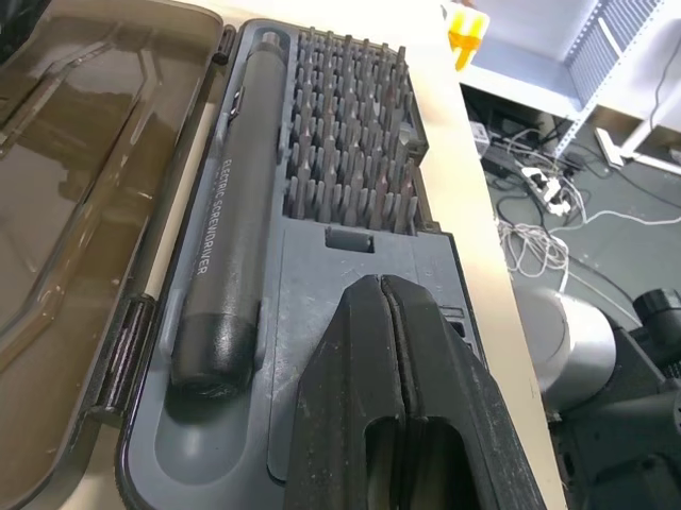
<question>Between the surface at (499, 256) and the surface at (66, 224), which is at greater depth?</question>
<answer>the surface at (499, 256)</answer>
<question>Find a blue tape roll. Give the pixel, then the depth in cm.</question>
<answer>I don't see any blue tape roll in this image.</answer>
<question>Please give distance of the surface at (126, 290) from the surface at (289, 176).</question>
<answer>5.9 cm</answer>
<question>What's the straight distance from the dark electric screwdriver at pixel (229, 244) over to the surface at (36, 410)?</question>
<answer>5.3 cm</answer>
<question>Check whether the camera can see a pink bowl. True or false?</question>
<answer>false</answer>
